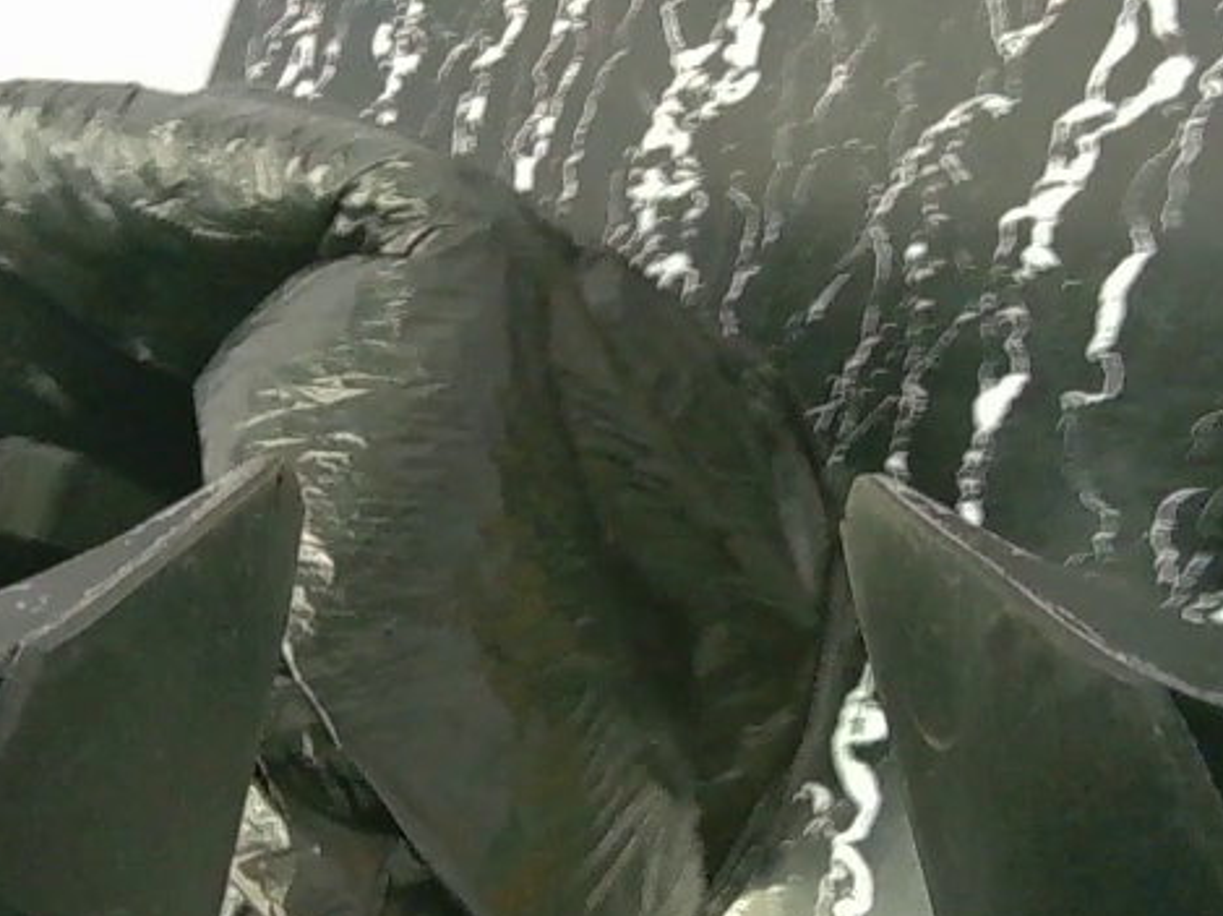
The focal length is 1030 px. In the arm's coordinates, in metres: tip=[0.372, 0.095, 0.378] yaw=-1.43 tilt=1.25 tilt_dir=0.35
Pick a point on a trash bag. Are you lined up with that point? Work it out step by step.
Trash bag: pixel (50, 254)
Spot straight below the gripper: (1021, 623)
Error right in the image ≈ -0.203 m
Error up in the image ≈ 0.099 m
Image right, in the arm's axes = (cos(yaw), sin(yaw)) = (cos(-1.43), sin(-1.43)) = (0.140, -0.990)
Image up, in the arm's axes = (-sin(yaw), cos(yaw)) = (0.990, 0.140)
Move = error right · image right + error up · image up = -0.203 · (0.140, -0.990) + 0.099 · (0.990, 0.140) = (0.070, 0.215) m
Target = tip + move = (0.372, 0.095) + (0.070, 0.215) = (0.442, 0.310) m
Length of the move = √(0.070² + 0.215²) = 0.226 m
Lined up (within 0.02 m)? 0.226 ≥ 0.02, so no
